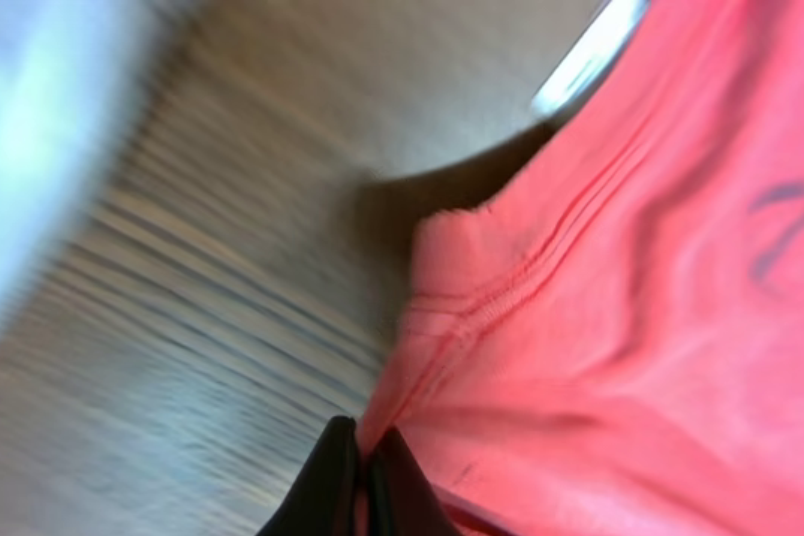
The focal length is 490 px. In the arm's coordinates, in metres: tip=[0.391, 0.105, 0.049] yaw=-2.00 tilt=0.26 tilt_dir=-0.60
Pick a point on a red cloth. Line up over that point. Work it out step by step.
Red cloth: at (608, 394)
Where the gripper would land: (354, 347)
Error right in the image ~ 0.077 m
Error up in the image ~ -0.013 m
Image right, in the arm's axes = (cos(yaw), sin(yaw)) = (cos(-2.00), sin(-2.00)) = (-0.416, -0.909)
Image up, in the arm's axes = (-sin(yaw), cos(yaw)) = (0.909, -0.416)
Move = error right * image right + error up * image up = 0.077 * (-0.416, -0.909) + (-0.013) * (0.909, -0.416) = (-0.044, -0.065) m
New position = tip + move = (0.391, 0.105) + (-0.044, -0.065) = (0.347, 0.040) m
Length of the move = sqrt((-0.044)**2 + (-0.065)**2) = 0.078 m
Lined up to begin with (within 0.02 m)? 0.078 >= 0.02, so no
